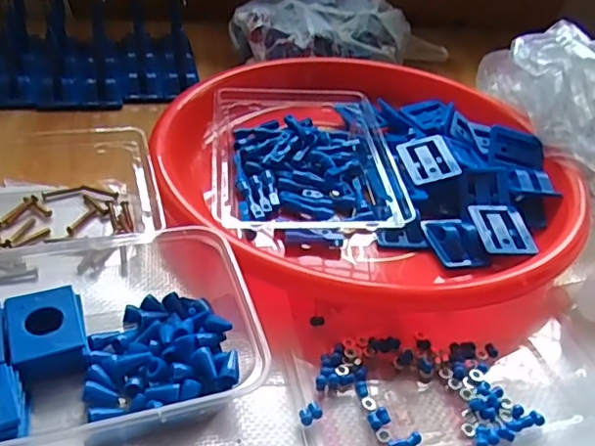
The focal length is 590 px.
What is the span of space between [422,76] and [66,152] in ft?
1.003

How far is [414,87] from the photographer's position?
526 millimetres

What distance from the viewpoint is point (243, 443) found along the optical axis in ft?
0.876

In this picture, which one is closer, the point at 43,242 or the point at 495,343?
the point at 495,343

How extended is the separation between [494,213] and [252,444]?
228 mm

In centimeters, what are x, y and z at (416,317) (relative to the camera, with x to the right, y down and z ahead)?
(6.8, 5.4, 33.6)

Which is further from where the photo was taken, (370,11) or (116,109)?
(370,11)

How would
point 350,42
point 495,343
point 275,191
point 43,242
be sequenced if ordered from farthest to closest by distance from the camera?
point 350,42
point 275,191
point 43,242
point 495,343

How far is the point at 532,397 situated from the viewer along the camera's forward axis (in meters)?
0.301

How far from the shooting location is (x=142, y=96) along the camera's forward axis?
52.1 cm

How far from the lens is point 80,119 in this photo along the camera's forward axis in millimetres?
487

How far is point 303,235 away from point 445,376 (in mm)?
124

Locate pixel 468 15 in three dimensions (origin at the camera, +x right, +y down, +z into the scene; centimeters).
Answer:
(22.3, -27.2, 76.4)

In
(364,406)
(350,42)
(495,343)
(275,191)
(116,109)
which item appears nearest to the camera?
(364,406)

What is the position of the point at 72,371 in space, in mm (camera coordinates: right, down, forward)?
(-111, 73, 289)

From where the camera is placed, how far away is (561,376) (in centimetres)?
30.8

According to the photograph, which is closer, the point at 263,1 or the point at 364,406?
the point at 364,406

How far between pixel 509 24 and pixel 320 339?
2.013 feet

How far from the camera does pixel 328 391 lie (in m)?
0.294

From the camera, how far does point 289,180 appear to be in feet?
1.373

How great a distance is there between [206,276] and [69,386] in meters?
0.088

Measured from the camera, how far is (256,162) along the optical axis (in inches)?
16.96

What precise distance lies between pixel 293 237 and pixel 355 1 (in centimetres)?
34.3
